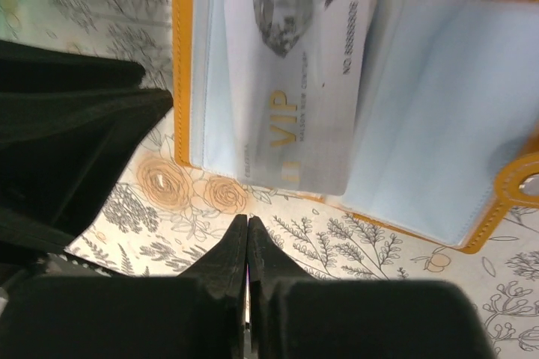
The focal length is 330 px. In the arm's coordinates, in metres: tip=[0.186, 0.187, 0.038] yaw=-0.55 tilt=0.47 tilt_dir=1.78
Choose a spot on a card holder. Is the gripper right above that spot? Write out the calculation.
Card holder: at (460, 134)
Going straight down, the gripper lands at: (269, 186)
Error right in the picture: about 0.081 m
Error up in the picture: about 0.040 m
Picture right, in the arm's axes = (cos(yaw), sin(yaw)) = (cos(-0.55), sin(-0.55)) = (0.853, -0.523)
Picture up, in the arm's axes = (-sin(yaw), cos(yaw)) = (0.523, 0.853)
Move = error right * picture right + error up * picture up = 0.081 * (0.853, -0.523) + 0.040 * (0.523, 0.853) = (0.090, -0.008) m
Goal = tip + move = (0.186, 0.187) + (0.090, -0.008) = (0.276, 0.179) m
Length of the move = sqrt(0.090^2 + (-0.008)^2) = 0.090 m
Lined up (within 0.02 m)? 0.090 >= 0.02, so no
